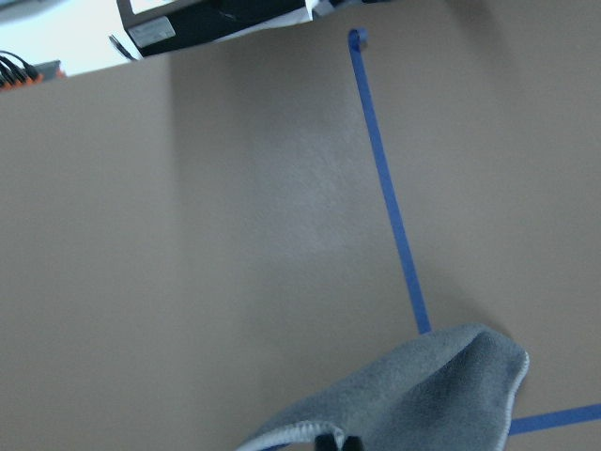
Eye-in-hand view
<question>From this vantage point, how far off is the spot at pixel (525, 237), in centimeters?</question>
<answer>Approximately 36.0 cm</answer>
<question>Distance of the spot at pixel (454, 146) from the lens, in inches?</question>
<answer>Approximately 15.4 in</answer>
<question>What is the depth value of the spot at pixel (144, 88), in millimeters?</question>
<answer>Approximately 451 mm</answer>
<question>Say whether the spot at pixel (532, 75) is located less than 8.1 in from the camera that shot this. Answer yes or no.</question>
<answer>No</answer>
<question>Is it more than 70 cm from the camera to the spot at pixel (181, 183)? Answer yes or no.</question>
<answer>No</answer>
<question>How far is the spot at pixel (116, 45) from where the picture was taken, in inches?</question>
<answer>Approximately 23.7 in</answer>
